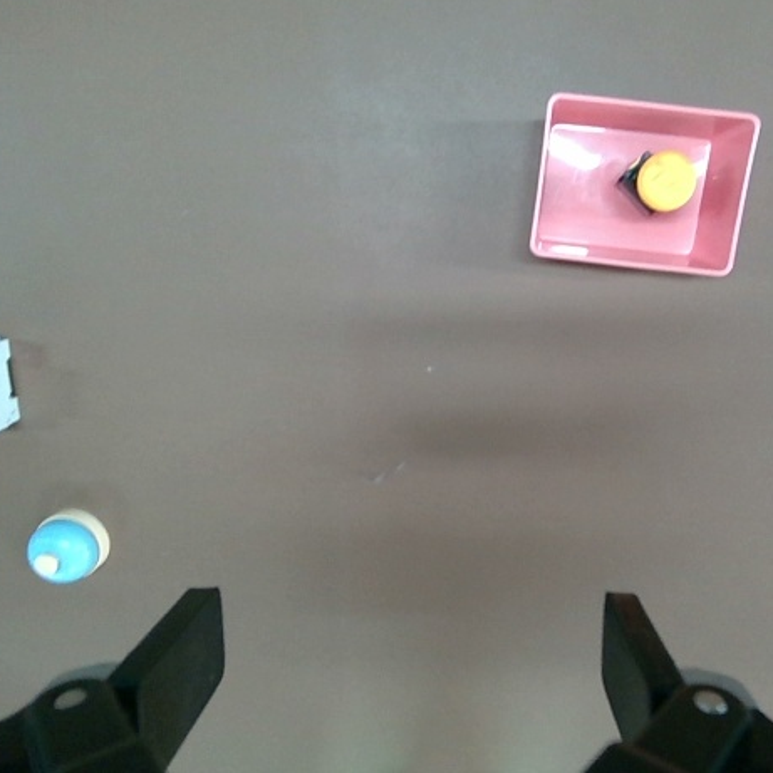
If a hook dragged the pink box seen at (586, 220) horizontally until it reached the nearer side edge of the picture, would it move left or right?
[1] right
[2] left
1
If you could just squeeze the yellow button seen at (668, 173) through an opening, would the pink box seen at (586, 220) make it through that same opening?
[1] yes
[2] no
2
